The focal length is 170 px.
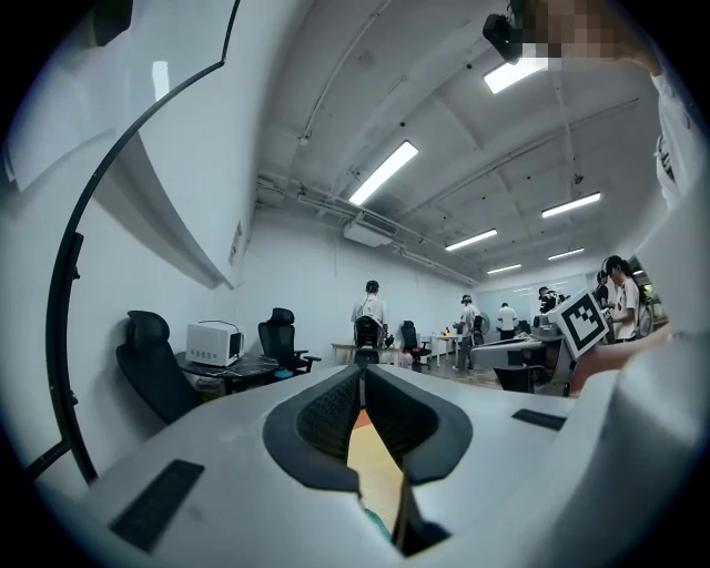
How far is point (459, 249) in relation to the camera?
17.209 feet

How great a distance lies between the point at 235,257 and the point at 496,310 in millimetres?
7614

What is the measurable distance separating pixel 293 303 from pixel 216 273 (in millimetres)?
1504

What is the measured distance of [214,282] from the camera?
1656mm

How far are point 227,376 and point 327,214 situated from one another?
3.452 m

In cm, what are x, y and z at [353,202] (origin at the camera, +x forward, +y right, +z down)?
(238.5, -7.2, -121.0)

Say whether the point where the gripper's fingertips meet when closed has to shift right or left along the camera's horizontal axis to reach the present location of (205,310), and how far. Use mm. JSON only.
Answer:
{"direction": "left", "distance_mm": 1648}

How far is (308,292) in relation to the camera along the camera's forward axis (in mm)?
3045

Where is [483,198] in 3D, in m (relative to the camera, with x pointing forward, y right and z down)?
(2.876, 2.677, -1.813)

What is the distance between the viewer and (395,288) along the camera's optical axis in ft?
13.713

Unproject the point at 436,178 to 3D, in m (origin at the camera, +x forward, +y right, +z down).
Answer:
(2.456, 1.347, -1.799)

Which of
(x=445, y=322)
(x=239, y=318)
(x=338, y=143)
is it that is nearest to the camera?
(x=338, y=143)

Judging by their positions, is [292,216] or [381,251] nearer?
[292,216]

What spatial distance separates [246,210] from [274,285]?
4.294 ft

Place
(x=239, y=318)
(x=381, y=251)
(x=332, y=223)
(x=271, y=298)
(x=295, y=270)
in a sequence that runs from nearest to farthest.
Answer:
1. (x=239, y=318)
2. (x=271, y=298)
3. (x=295, y=270)
4. (x=332, y=223)
5. (x=381, y=251)

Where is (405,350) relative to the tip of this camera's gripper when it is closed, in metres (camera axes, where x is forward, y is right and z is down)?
(3.596, 1.105, 1.540)

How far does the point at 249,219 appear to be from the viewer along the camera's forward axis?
92.52 inches

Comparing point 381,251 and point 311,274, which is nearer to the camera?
point 311,274

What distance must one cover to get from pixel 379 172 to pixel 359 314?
1767 mm

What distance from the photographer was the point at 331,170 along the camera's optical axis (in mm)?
2310

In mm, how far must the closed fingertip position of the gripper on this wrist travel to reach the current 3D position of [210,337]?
1208

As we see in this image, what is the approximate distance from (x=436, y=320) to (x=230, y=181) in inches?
217.01

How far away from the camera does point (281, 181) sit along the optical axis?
224.6 cm

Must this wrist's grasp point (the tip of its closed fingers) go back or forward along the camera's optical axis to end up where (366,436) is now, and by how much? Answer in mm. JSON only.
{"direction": "forward", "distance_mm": 279}

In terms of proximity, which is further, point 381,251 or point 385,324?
point 381,251

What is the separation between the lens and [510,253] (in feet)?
16.231

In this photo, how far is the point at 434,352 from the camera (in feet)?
13.710
